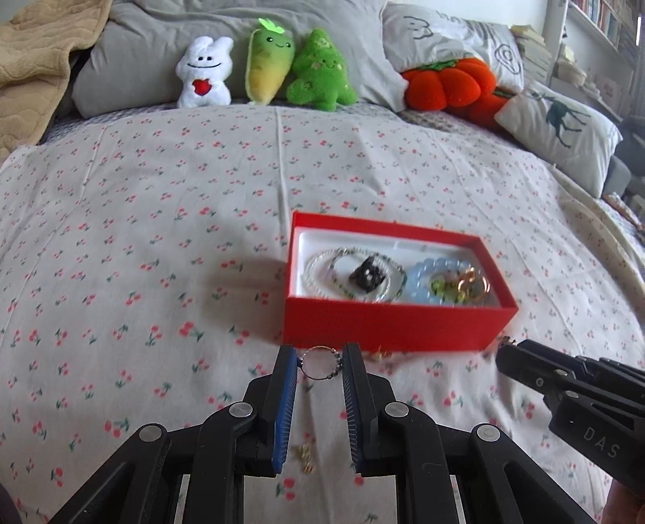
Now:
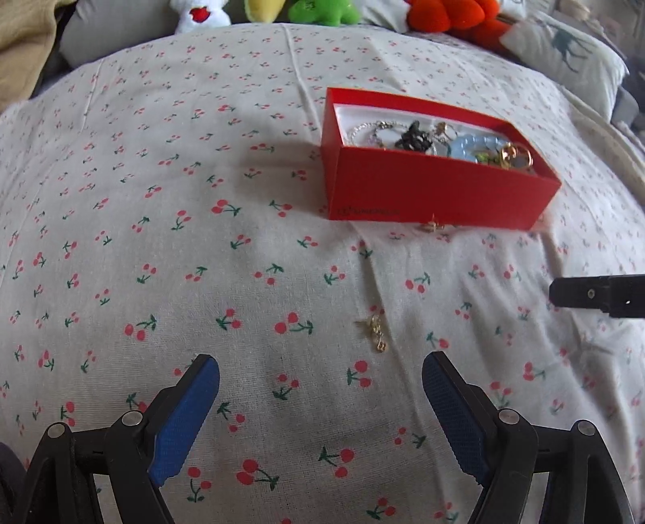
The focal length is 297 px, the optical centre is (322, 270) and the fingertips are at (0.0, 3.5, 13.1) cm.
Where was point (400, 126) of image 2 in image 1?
[361, 251]
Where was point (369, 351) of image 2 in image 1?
[297, 471]
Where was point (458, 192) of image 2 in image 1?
[403, 329]
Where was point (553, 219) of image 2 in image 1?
[513, 333]
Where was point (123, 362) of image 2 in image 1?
[102, 450]
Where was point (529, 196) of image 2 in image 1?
[481, 324]
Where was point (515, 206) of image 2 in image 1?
[467, 333]
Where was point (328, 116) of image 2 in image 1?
[291, 246]
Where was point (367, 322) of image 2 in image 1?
[299, 448]
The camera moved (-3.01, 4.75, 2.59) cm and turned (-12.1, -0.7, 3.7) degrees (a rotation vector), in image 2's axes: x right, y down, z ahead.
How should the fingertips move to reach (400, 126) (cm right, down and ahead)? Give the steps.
Same point in image 1: (361, 251)
Lens distortion: too large to triangulate
Estimated depth ≈ 21.4 cm
Right of the camera ≈ 6.3 cm
Down from the camera ≈ -11.7 cm
Offset = (right, down, depth) - fingertips = (6.3, -11.7, 21.4) - (0.0, 3.5, 13.1) = (6.3, -15.2, 8.3) cm
Would the fingertips close on that exact spot? no
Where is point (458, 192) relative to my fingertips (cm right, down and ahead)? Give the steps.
Same point in image 1: (403, 329)
Lens distortion: too large to triangulate
Estimated depth ≈ 18.1 cm
Right of the camera ≈ 9.2 cm
Down from the camera ≈ -5.3 cm
Offset = (right, down, depth) - fingertips = (9.2, -5.3, 18.1) - (0.0, 3.5, 13.1) = (9.2, -8.8, 5.0) cm
Would the fingertips close on that exact spot? no
